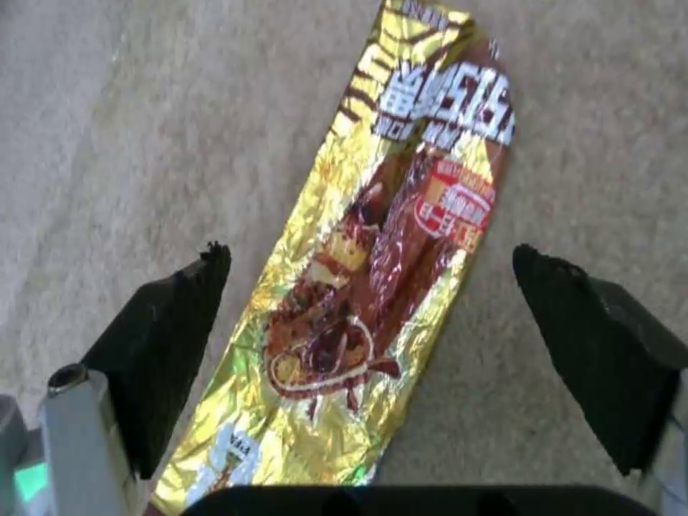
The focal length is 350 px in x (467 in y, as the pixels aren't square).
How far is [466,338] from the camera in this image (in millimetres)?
131

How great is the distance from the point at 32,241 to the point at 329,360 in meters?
0.224

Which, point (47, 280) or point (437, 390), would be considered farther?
point (47, 280)

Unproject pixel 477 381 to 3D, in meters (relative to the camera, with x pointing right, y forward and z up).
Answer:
(0.049, 0.129, -0.034)

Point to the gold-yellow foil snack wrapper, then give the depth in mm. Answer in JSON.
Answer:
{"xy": [373, 271], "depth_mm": 130}

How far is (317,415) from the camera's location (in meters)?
0.133

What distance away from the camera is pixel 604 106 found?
123mm

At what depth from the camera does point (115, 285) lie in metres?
0.198

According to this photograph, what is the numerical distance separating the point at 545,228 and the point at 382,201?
0.195 feet

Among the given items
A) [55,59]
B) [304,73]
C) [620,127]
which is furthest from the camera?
[55,59]

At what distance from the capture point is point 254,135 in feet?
0.570

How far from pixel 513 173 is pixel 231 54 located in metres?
0.146

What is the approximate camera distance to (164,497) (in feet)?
0.460

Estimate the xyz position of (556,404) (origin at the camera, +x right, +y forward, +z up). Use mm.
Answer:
(73, 120, -38)

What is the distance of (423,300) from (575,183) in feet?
0.204

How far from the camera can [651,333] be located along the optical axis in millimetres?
78

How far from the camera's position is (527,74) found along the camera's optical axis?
0.132 meters

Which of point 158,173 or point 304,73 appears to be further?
point 158,173
